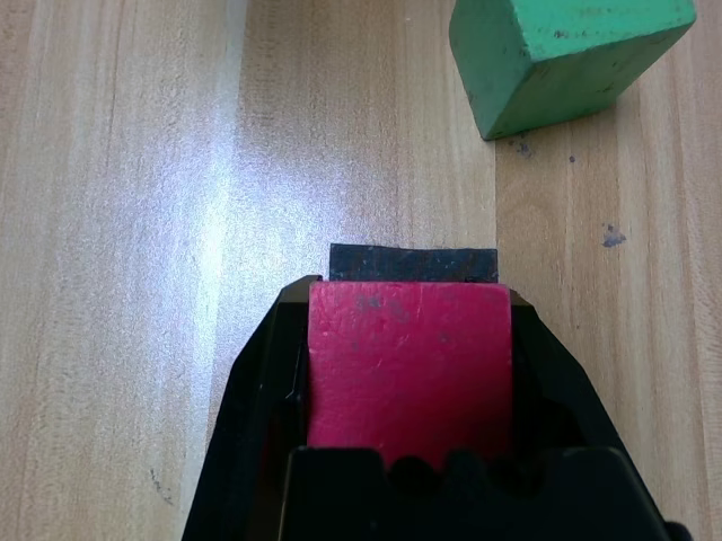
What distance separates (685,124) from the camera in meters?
0.138

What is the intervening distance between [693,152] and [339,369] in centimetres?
13.0

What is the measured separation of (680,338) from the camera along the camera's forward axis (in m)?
0.125

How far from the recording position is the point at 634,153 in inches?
5.38

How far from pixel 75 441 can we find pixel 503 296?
11.8 cm

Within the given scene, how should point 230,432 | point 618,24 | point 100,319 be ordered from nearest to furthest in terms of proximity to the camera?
point 230,432, point 618,24, point 100,319

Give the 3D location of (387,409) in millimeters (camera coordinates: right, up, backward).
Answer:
(6, -27, -87)

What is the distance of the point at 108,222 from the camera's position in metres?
0.133

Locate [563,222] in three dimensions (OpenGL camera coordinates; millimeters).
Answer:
(62, 14, -132)

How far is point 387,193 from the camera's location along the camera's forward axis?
13.4 centimetres

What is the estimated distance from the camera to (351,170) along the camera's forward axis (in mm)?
136

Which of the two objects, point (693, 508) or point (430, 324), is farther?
point (693, 508)

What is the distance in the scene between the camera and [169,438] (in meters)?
0.121

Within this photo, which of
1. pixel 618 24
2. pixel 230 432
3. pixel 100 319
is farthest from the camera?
pixel 100 319

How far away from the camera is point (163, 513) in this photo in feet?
0.383

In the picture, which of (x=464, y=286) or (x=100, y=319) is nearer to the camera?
(x=464, y=286)

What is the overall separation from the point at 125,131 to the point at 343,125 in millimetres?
68

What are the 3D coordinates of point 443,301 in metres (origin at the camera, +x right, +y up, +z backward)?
(0.018, -0.007, -0.090)

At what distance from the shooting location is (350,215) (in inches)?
5.23

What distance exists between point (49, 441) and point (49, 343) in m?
0.027

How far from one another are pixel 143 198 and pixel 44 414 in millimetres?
66

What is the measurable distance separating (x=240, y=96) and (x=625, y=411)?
0.146 metres

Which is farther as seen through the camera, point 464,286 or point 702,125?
point 702,125
